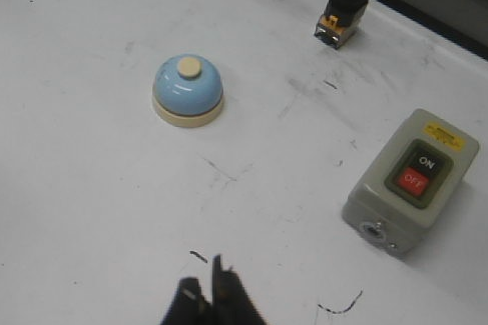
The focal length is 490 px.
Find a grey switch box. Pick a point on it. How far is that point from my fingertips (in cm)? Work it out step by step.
Where the fingertips would meet: at (214, 314), depth ≈ 11.7 cm
Grey switch box: at (397, 201), depth ≈ 34.1 cm
Forward = object depth - fingertip depth = 34.1 - 11.7 = 22.4 cm
Right of the fingertips ≈ 13.1 cm
Down from the fingertips ≈ -1.7 cm
Total distance = √(forward² + right² + down²) = √(22.4² + 13.1² + (-1.7)²) = 26.0 cm
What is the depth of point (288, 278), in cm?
36.1
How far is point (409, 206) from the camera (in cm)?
33.9
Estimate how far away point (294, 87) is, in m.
0.453
